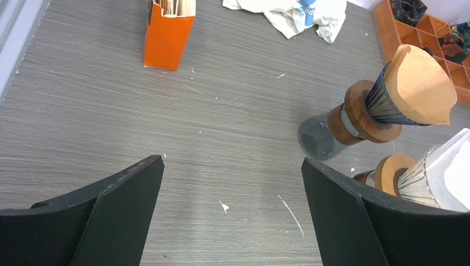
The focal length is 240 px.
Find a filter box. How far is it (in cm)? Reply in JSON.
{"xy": [167, 39], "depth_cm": 34.5}
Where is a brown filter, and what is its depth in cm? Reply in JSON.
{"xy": [418, 85], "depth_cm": 27.3}
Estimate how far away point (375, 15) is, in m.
0.709
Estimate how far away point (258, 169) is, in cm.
41.2
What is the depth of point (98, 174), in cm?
32.7
